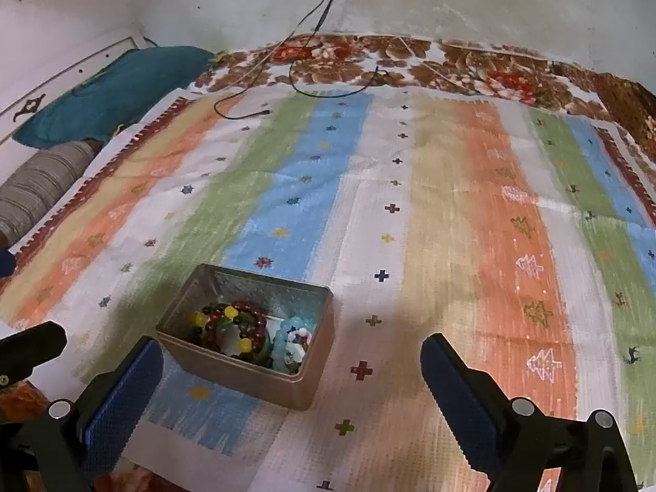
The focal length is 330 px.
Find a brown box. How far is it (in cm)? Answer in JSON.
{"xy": [284, 299], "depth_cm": 31.3}
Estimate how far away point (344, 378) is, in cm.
28.1
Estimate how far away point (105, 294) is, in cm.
38.9
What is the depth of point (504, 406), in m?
0.066
